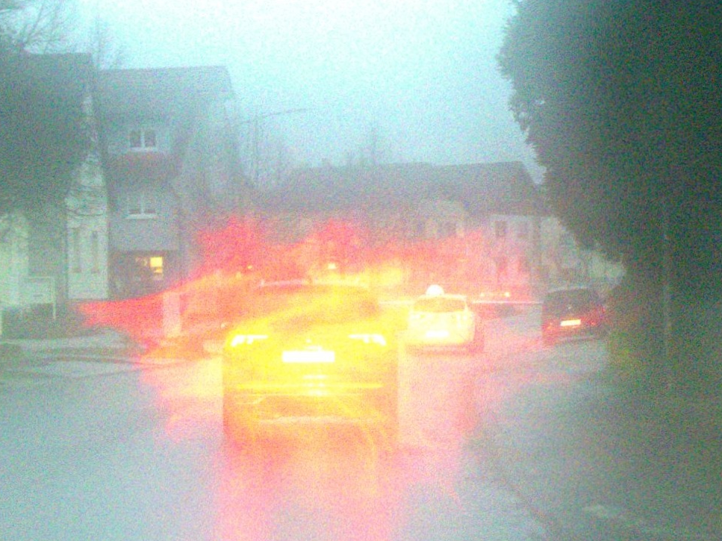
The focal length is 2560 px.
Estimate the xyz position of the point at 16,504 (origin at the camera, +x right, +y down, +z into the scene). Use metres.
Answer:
(-2.39, 1.62, 17.68)

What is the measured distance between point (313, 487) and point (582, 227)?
14745mm

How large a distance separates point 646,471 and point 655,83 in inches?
187

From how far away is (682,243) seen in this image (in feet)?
112

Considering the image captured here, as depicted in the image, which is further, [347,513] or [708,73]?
[347,513]

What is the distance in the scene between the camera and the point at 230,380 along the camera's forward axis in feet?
82.3

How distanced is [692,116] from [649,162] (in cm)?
264

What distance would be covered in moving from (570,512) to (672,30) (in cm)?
706

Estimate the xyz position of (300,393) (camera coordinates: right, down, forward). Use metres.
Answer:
(-0.59, 1.20, 25.14)

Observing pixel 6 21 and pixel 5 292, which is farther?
pixel 5 292

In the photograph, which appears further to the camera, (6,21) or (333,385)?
(6,21)

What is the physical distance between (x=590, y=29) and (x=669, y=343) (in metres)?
9.07

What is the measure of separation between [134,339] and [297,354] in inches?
1570

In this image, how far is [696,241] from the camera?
97.3 feet

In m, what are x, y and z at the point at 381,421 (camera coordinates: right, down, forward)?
(0.20, 1.47, 25.12)

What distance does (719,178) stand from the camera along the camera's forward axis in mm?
24647

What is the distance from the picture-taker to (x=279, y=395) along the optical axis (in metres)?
25.2

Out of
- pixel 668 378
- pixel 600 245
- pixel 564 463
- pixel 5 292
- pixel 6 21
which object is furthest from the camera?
pixel 5 292

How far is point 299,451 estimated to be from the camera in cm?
2523

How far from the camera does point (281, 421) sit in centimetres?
2513

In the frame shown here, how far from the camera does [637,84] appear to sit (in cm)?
2336

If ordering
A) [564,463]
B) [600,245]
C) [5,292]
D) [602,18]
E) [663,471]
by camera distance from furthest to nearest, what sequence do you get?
[5,292]
[600,245]
[602,18]
[564,463]
[663,471]

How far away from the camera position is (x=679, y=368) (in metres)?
34.6
